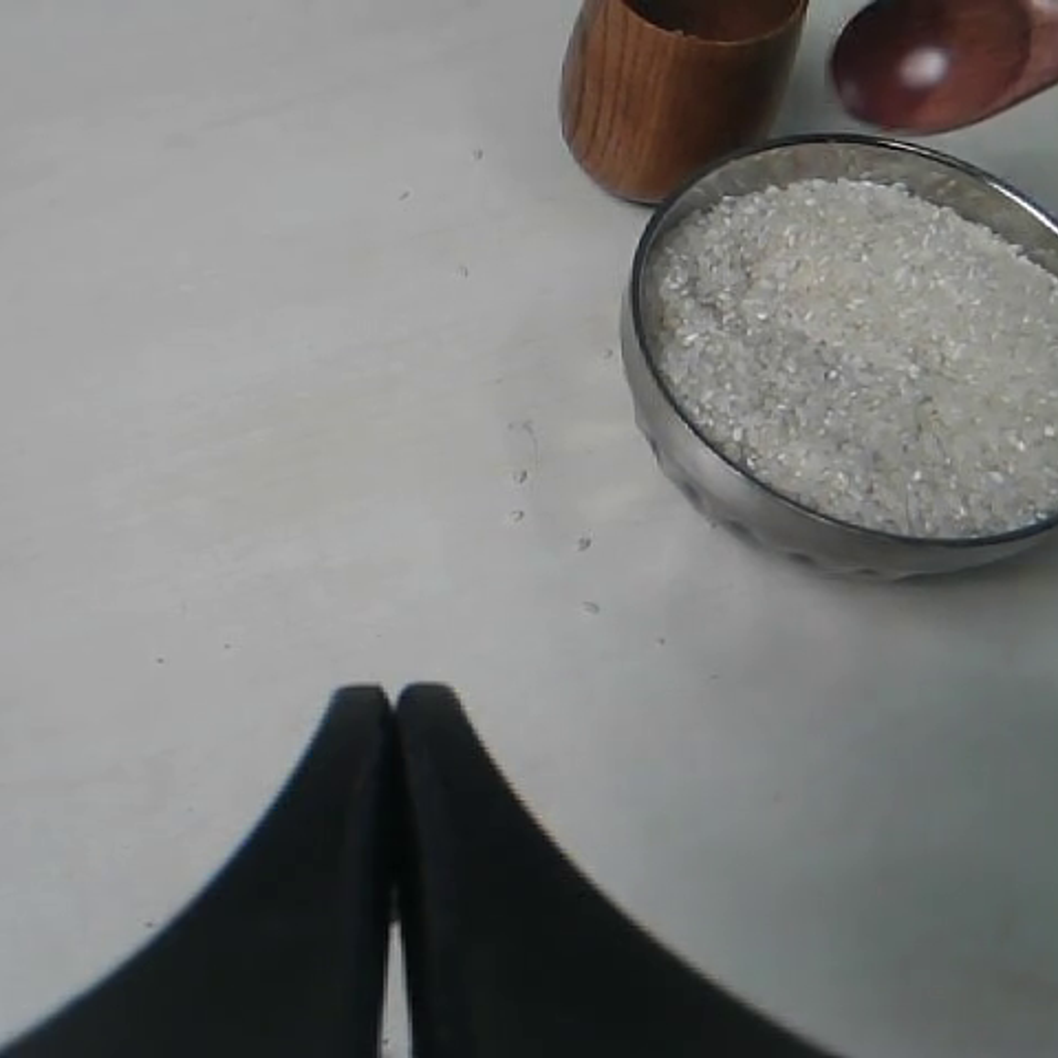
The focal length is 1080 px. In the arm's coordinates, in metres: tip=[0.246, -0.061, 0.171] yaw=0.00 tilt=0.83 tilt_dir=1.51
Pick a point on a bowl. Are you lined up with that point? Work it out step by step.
Bowl: at (743, 505)
Where the gripper would land if lowered straight down: (332, 920)
Offset right in the picture ≈ 0.104 m
Offset up in the picture ≈ 0.098 m
Picture right, in the arm's axes = (cos(yaw), sin(yaw)) = (cos(0.00), sin(0.00)) = (1.000, 0.000)
Picture up, in the arm's axes = (-sin(yaw), cos(yaw)) = (0.000, 1.000)
Move = offset right × picture right + offset up × picture up = 0.104 × (1.000, 0.000) + 0.098 × (0.000, 1.000) = (0.104, 0.098) m
New position = tip + move = (0.246, -0.061) + (0.104, 0.098) = (0.350, 0.037) m
Length of the move = √(0.104² + 0.098²) = 0.143 m
Lined up (within 0.02 m)? 0.143 ≥ 0.02, so no
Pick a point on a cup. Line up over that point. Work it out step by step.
Cup: at (675, 82)
Where the gripper would land if lowered straight down: (332, 920)
Offset right in the picture ≈ 0.101 m
Offset up in the picture ≈ 0.245 m
Picture right, in the arm's axes = (cos(yaw), sin(yaw)) = (cos(0.00), sin(0.00)) = (1.000, 0.000)
Picture up, in the arm's axes = (-sin(yaw), cos(yaw)) = (0.000, 1.000)
Move = offset right × picture right + offset up × picture up = 0.101 × (1.000, 0.000) + 0.245 × (0.000, 1.000) = (0.101, 0.245) m
New position = tip + move = (0.246, -0.061) + (0.101, 0.245) = (0.347, 0.184) m
Length of the move = √(0.101² + 0.245²) = 0.265 m
Lined up before the move (within 0.02 m)? 0.265 ≥ 0.02, so no
